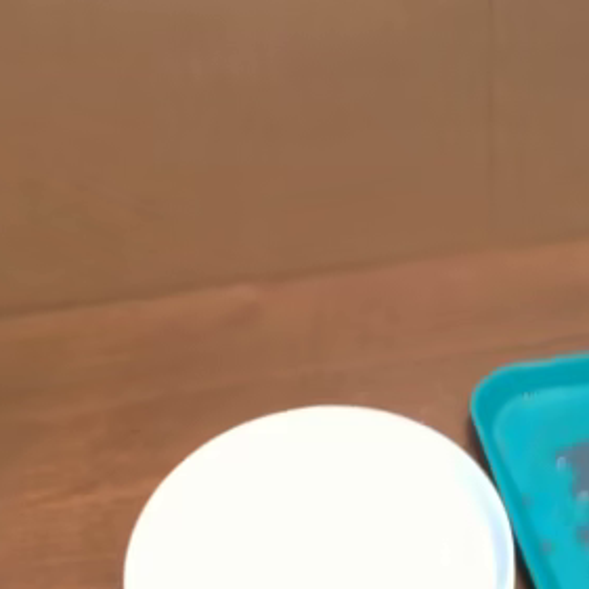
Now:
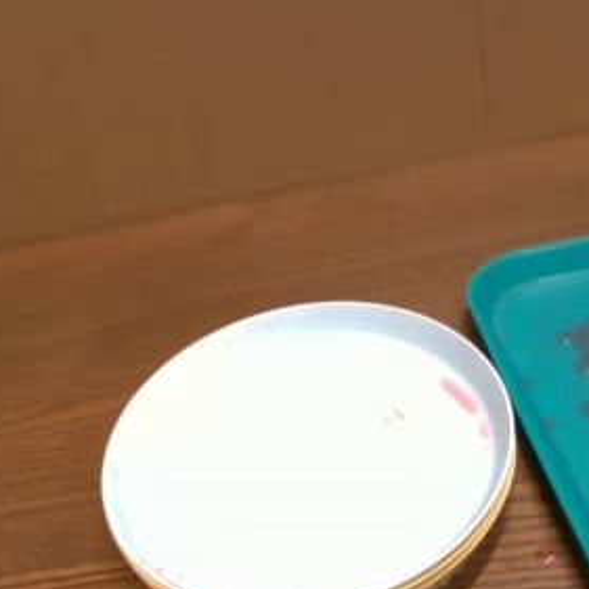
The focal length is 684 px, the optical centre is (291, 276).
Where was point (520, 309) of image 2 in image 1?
[520, 422]
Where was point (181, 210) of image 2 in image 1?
[196, 286]
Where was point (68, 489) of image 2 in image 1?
[88, 579]
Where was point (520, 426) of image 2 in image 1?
[518, 548]
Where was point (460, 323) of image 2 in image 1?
[461, 434]
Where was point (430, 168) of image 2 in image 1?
[437, 263]
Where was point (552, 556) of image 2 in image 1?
out of view
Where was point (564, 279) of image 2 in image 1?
[562, 395]
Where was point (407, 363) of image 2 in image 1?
[413, 475]
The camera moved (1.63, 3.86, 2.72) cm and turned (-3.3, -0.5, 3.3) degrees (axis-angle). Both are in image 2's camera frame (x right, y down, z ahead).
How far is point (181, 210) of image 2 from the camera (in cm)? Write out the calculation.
Same point in image 1: (196, 286)
Lens distortion: small
With the camera's turn undone = (196, 286) rotated by (3.3, 0.5, -3.3) degrees = (202, 252)
Shift in y = 252 - 210 = 42 px
Pixels from centre = 252 - 276 = -24 px
Depth = (focal length * move down - pixels from centre * move ahead) / shift = (684 * 3.86 - (-24) * 2.72) / 42 = (2640.24 - (-65.28)) / 42 = 2705.52 / 42 = 64.4 cm
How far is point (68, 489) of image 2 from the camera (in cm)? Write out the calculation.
Same point in image 1: (88, 579)
Lens distortion: small
With the camera's turn undone = (88, 579) rotated by (3.3, 0.5, -3.3) degrees = (115, 543)
Shift in y = 543 - 489 = 54 px
Pixels from centre = 543 - 276 = 267 px
Depth = (focal length * move down - pixels from centre * move ahead) / shift = (684 * 3.86 - 267 * 2.72) / 54 = (2640.24 - 726.24) / 54 = 1914 / 54 = 35.4 cm
